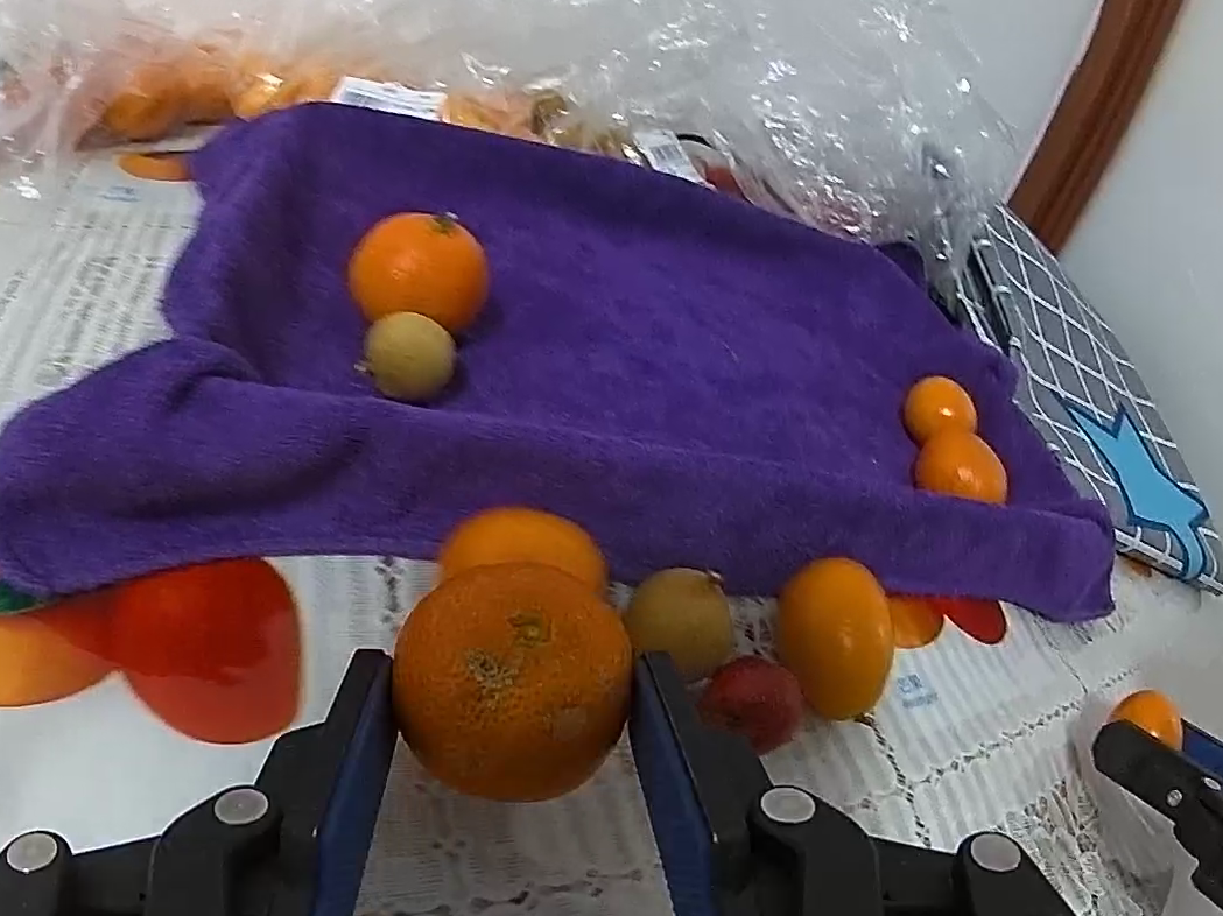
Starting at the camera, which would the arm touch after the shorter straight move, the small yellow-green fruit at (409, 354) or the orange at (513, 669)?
The orange
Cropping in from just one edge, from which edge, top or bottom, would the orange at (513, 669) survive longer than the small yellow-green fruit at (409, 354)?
Top
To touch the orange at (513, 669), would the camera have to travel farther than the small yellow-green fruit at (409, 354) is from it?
No
